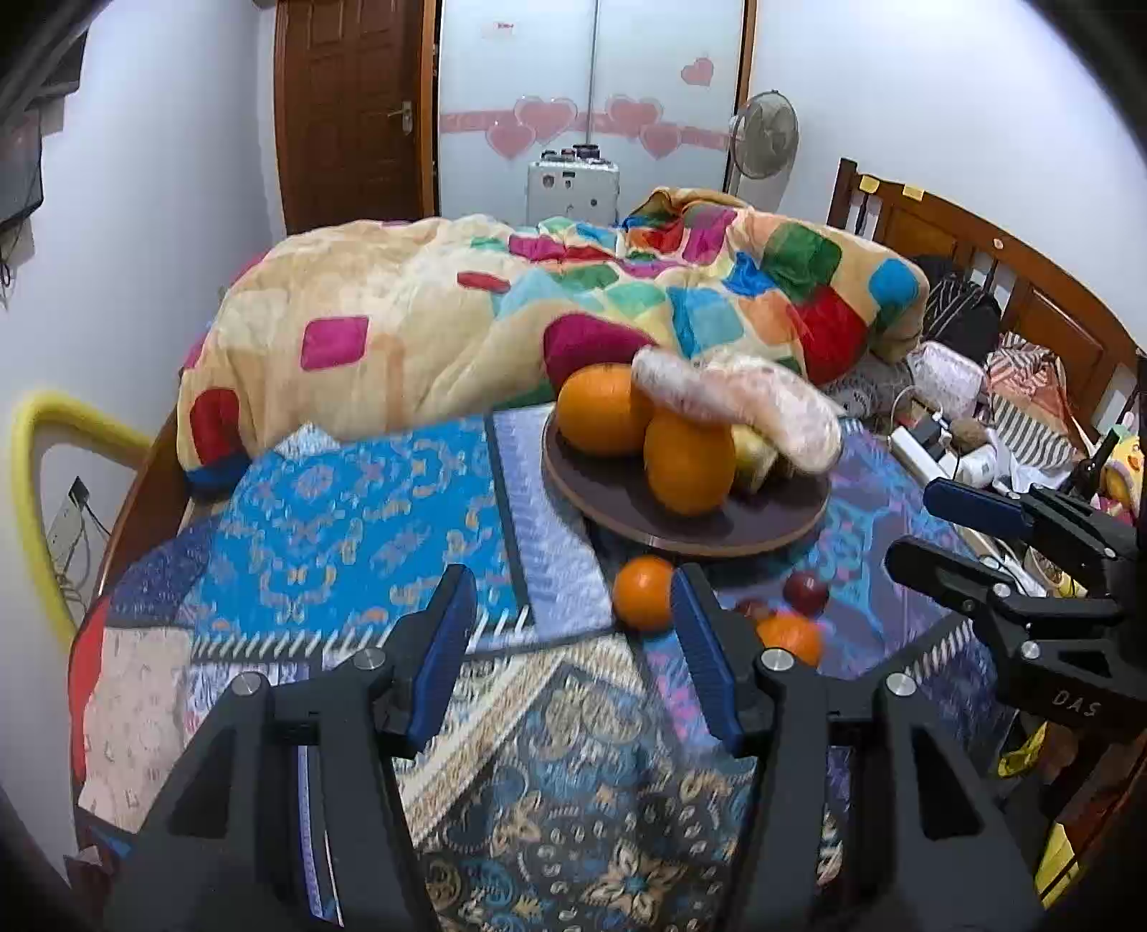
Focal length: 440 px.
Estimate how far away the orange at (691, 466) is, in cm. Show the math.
Physical size ≈ 5.0 cm
Opposite edges: (644, 454), (733, 477)
Size in the image = √((733 - 644)² + (477 - 454)²) = 92 px
Depth = focal length × physical size / size in the image = 440 × 5.0 / 92 = 23.9 cm
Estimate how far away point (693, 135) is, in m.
1.662
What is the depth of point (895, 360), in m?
0.682
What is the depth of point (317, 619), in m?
0.195
